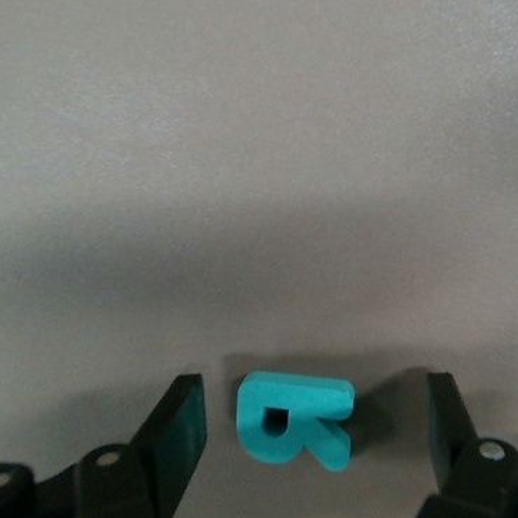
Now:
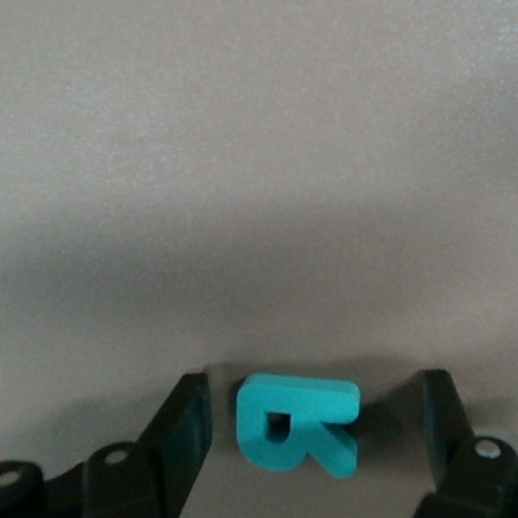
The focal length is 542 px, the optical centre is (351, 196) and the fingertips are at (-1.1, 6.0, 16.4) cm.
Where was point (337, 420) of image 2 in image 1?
[332, 416]
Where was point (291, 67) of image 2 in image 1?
[295, 83]
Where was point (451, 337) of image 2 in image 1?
[442, 339]
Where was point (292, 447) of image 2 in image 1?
[289, 441]
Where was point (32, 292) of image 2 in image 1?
[45, 289]
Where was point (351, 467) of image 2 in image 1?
[344, 460]
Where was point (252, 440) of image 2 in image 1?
[250, 434]
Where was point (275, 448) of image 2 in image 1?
[273, 442]
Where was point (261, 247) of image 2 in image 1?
[264, 251]
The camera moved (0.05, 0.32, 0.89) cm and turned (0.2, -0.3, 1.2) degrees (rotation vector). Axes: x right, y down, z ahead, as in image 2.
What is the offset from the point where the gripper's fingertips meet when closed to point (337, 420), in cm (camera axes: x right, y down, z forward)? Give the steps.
In image 1: (332, 416)
Lens distortion: small
With the camera's turn undone = (332, 416) rotated by (-0.2, 0.3, -1.2) degrees = (339, 418)
Parallax in x = 339 − 337 = 2 px, too small to triangulate
Estimated depth ≈ 14.6 cm
Right of the camera = (x − centre x) × depth / focal length = (337 − 351) × 14.6 / 542 = -0.4 cm
Down from the camera = (y − centre y) × depth / focal length = (420 − 196) × 14.6 / 542 = 6.0 cm
From the fingertips = (right, down, depth) − fingertips = (-0.4, 6.0, 14.6) − (-1.1, 6.0, 16.4) = (0.7, 0.0, -1.8) cm
Between the fingers? yes
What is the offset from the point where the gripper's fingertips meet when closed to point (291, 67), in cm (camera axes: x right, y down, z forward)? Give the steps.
In image 1: (295, 83)
Lens distortion: small
With the camera's turn undone = (295, 83) rotated by (-0.2, 0.3, -1.2) degrees = (296, 86)
Parallax in y = 86 − 67 = 19 px
Pixels from centre = 86 − 196 = -110 px
Depth = (focal length × move down − pixels from centre × move ahead) / parallax = (542 × 0.32 − (-110) × 0.89) / 19 = (173.44 − (-97.9)) / 19 = 271.34 / 19 = 14.3 cm
Right of the camera = (x − centre x) × depth / focal length = (291 − 351) × 14.3 / 542 = -1.6 cm
Down from the camera = (y − centre y) × depth / focal length = (67 − 196) × 14.3 / 542 = -3.4 cm
From the fingertips = (right, down, depth) − fingertips = (-1.6, -3.4, 14.3) − (-1.1, 6.0, 16.4) = (-0.5, -9.4, -2.1) cm
Between the fingers? no
